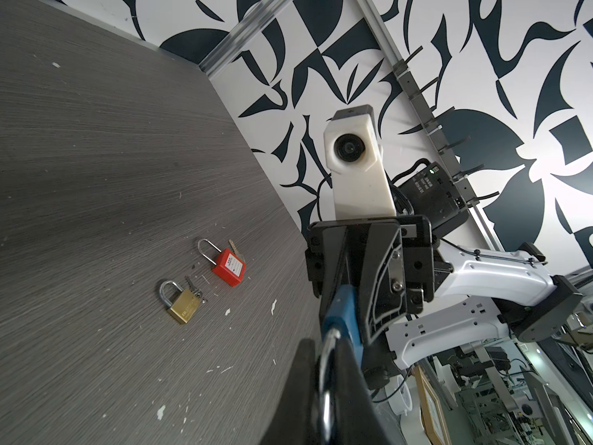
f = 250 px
What's the z-distance of pixel (191,419) from the camera?
=> 292 millimetres.
What's the spatial distance between pixel (351,361) and pixel (468,257)?
=> Close to 322 millimetres.
distance camera pixel (351,361)
=> Pixel (351,361) sits about 78 millimetres away.
Depth check: which is nearer the camera, pixel (468,257) or pixel (244,355)?
=> Pixel (468,257), by the look of it.
